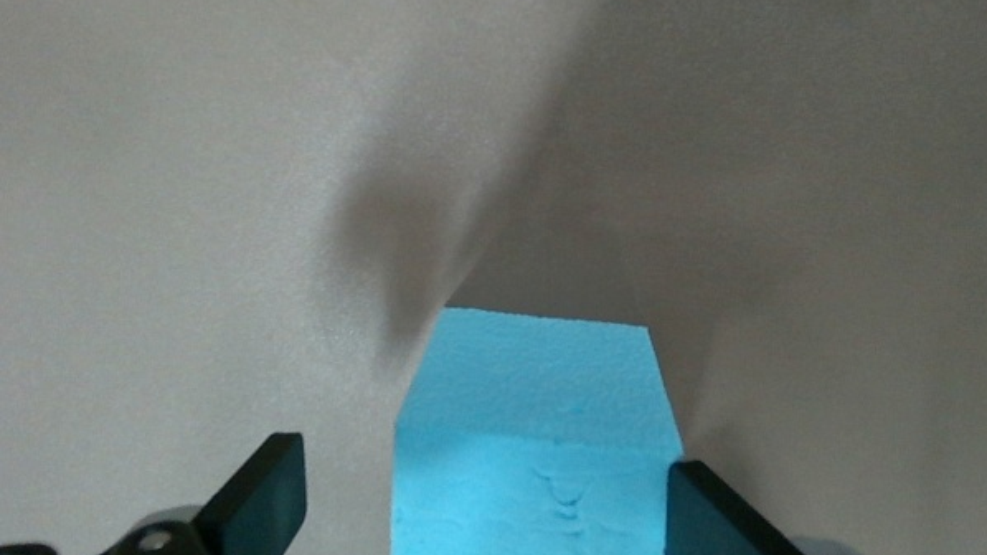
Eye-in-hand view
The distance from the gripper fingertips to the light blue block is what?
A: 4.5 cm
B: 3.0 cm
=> A
